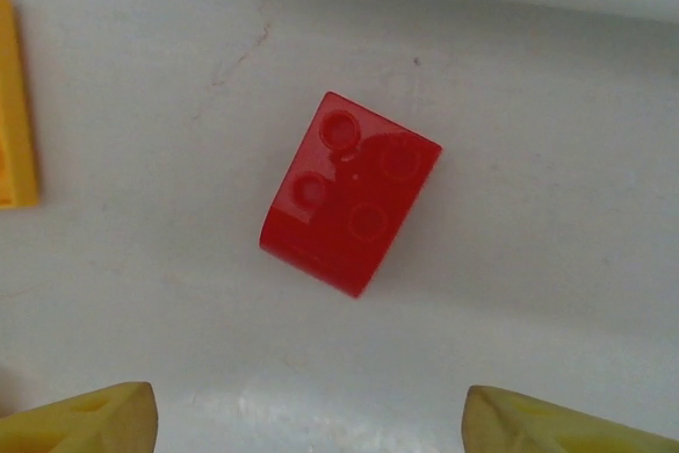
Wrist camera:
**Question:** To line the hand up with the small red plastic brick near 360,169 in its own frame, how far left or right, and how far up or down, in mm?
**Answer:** right: 12 and up: 39

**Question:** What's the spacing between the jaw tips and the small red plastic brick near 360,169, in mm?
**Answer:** 56

